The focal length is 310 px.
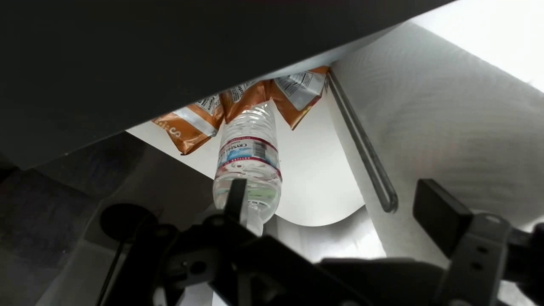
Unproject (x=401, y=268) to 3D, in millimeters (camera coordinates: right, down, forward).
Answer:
(38, 34, 93)

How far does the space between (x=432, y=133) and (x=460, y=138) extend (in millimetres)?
16

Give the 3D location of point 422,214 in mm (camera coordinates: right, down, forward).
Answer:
(72, 29, 152)

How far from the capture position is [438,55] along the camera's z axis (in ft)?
0.77

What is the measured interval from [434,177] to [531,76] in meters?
0.36

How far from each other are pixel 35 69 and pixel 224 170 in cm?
15.3

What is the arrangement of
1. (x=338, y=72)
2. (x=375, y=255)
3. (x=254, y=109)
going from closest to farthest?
(x=338, y=72)
(x=254, y=109)
(x=375, y=255)

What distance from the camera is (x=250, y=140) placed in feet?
0.99

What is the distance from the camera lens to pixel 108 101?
0.17m

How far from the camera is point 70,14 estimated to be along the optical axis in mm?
144

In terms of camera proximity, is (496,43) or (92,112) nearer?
(92,112)

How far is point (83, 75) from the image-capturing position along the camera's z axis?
16.0 cm

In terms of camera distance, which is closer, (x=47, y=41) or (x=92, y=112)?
(x=47, y=41)

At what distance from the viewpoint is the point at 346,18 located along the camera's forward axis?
0.15m

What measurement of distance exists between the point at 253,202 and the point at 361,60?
0.16m

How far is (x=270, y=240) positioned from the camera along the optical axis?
0.314 ft

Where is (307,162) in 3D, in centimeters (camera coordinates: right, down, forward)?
(4.8, 1.2, 45.7)

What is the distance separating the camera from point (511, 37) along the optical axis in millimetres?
368

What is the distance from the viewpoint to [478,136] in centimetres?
16.2

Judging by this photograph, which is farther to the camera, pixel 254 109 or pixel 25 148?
pixel 254 109

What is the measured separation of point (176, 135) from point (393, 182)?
0.26m

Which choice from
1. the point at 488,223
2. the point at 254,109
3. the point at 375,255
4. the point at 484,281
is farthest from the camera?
the point at 375,255
